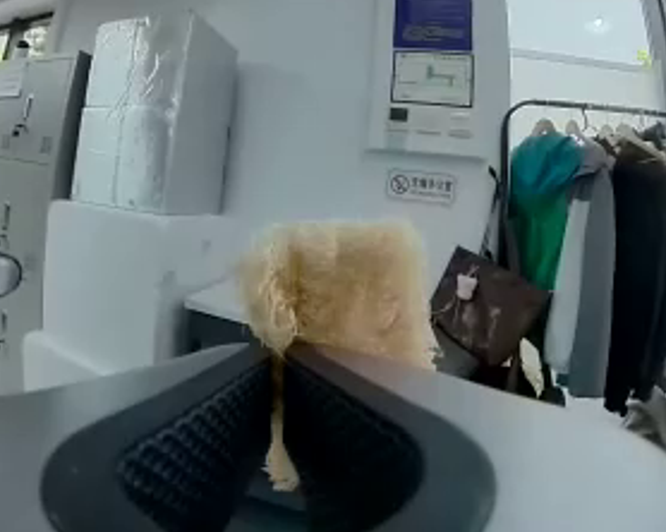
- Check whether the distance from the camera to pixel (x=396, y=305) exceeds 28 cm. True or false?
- False.
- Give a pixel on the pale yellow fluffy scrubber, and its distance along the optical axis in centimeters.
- (x=336, y=274), 12.1 cm
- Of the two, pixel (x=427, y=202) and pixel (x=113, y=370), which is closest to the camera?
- Pixel (x=113, y=370).
